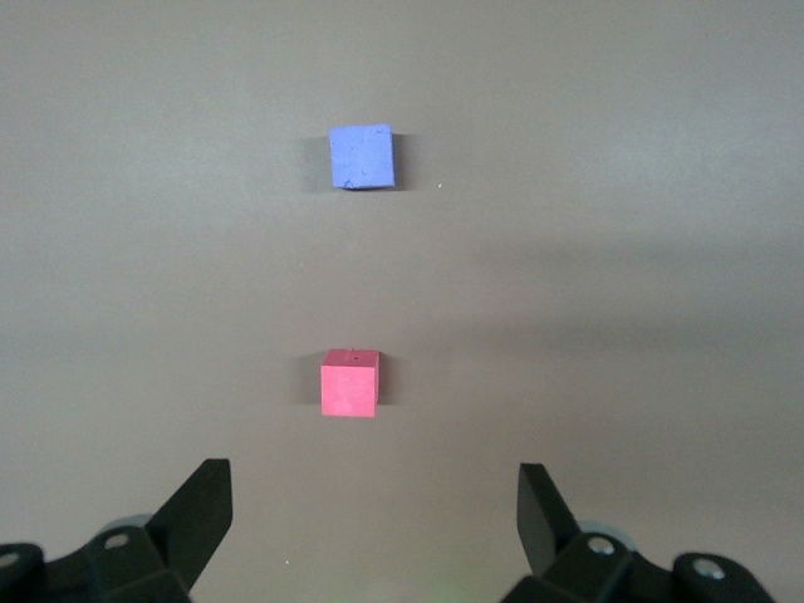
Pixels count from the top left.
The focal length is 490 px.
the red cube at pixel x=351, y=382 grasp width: 6.5 cm
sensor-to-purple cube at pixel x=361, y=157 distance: 48.8 cm
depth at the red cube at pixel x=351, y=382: 53.8 cm
